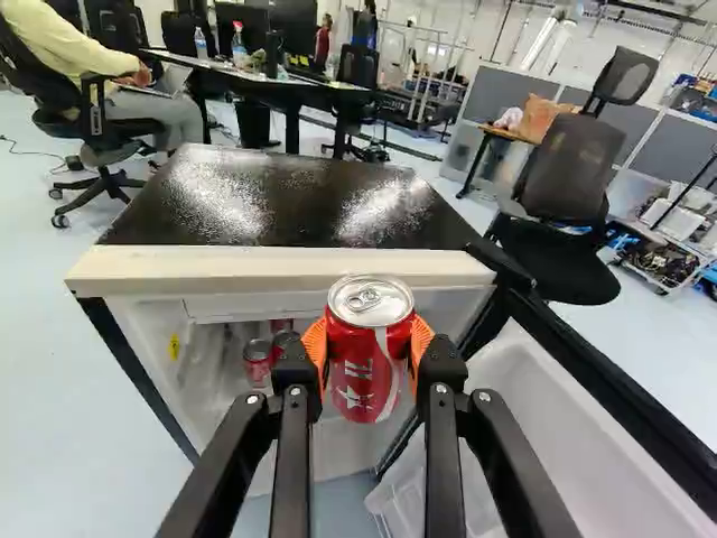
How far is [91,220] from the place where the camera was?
150.8 centimetres

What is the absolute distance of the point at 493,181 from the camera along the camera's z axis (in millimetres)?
3221

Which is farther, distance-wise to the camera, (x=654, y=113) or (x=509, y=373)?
(x=654, y=113)

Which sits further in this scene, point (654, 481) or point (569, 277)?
point (569, 277)

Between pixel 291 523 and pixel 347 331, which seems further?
pixel 347 331

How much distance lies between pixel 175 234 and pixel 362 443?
0.730 metres

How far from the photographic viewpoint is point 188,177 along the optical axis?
0.378 meters

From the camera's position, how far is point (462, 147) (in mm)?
3257

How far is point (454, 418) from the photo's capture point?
0.112 meters

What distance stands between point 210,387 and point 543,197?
1475 millimetres

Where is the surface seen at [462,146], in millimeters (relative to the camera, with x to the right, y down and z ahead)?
(1131, -1618, 3251)

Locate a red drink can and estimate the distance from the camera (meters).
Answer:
(370, 337), 0.161 meters

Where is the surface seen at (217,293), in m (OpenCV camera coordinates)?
(-0.141, 0.013, 0.248)

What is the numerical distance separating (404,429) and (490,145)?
3353 millimetres

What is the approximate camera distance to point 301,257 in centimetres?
28.4

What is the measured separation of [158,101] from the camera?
142.2 cm

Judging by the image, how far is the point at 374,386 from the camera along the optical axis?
0.593 feet

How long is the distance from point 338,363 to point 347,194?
331 mm
